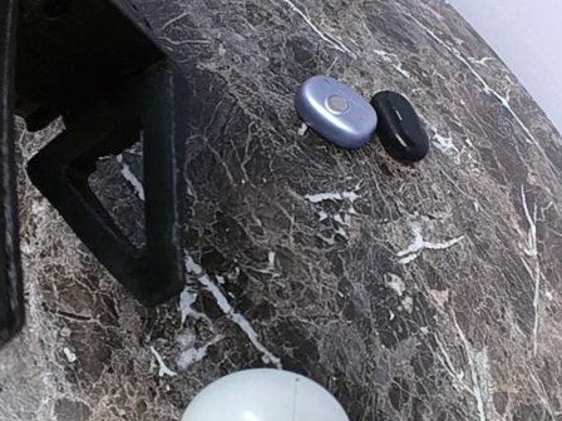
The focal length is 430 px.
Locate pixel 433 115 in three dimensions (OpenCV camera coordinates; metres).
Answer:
(0.141, -0.089, 0.377)

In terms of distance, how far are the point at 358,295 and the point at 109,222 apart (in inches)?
6.38

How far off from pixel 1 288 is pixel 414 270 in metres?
0.259

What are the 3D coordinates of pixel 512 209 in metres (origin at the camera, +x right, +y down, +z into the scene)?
(0.207, -0.003, 0.347)

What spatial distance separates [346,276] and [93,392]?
15.7 centimetres

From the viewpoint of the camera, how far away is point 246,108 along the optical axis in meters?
0.302

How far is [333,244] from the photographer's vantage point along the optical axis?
0.865 ft

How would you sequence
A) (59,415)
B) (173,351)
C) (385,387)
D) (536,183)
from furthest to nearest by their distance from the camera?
(536,183)
(385,387)
(173,351)
(59,415)

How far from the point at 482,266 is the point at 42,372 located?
0.970 feet

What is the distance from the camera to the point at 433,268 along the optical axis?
0.281 meters

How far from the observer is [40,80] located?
11.5cm

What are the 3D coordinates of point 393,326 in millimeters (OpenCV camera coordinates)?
(68, 69, 247)

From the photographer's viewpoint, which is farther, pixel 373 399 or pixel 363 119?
pixel 363 119

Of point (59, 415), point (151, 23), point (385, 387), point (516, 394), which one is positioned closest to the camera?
point (59, 415)

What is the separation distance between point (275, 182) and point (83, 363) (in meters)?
0.159

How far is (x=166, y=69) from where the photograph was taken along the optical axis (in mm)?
134

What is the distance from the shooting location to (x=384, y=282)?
0.261m

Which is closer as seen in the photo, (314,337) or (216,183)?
(314,337)

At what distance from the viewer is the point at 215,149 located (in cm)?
27.4

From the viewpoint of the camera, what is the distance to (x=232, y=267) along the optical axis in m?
0.234

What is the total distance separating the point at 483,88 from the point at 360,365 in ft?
1.214

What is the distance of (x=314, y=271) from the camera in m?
0.249

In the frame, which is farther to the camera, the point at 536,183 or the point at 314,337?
the point at 536,183
